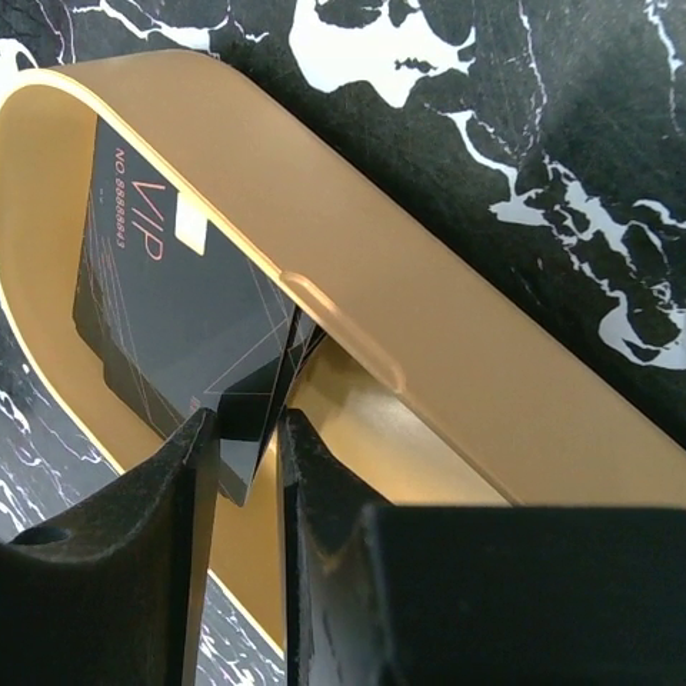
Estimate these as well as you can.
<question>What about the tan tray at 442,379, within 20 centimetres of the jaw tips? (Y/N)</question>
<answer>Y</answer>
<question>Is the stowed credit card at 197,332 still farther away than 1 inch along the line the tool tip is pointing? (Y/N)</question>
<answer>N</answer>
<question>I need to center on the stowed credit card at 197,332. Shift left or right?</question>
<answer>left</answer>
